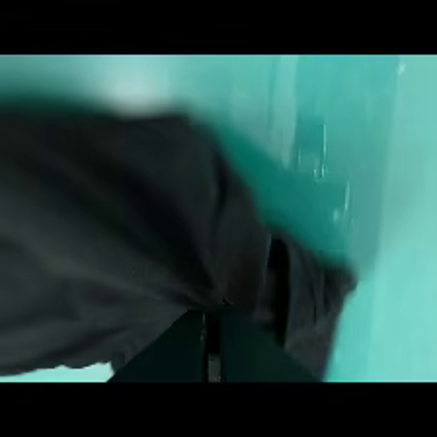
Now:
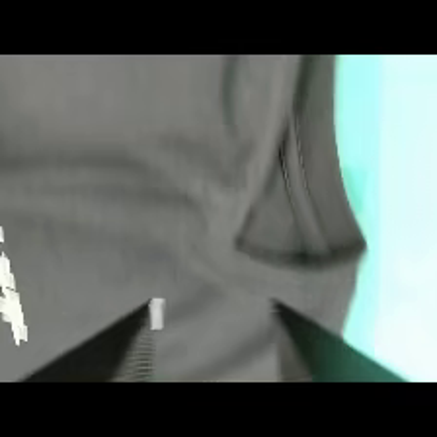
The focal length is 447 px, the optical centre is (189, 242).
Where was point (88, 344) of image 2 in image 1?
on the gripper
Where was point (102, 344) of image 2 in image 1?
on the gripper
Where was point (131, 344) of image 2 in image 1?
on the gripper
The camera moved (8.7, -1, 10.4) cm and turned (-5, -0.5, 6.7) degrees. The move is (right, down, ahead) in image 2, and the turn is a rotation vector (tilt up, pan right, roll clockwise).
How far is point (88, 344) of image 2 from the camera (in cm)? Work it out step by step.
In image 1: it moves with the camera, so can't triangulate
Depth: about 12.6 cm
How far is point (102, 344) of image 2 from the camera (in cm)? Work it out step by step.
In image 1: it moves with the camera, so can't triangulate
Depth: about 12.5 cm
